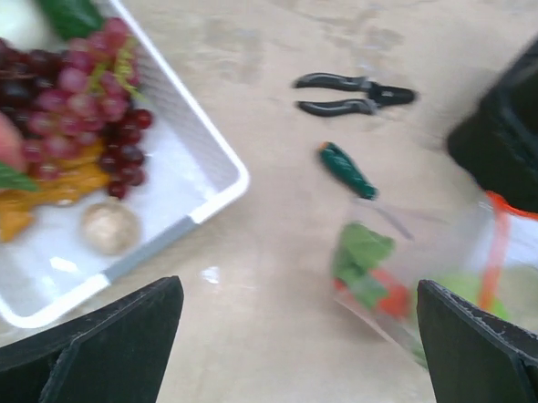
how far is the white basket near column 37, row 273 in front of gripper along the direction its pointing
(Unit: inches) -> It's 4.6 inches.
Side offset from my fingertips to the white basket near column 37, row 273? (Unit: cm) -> Looks like 24.4 centimeters left.
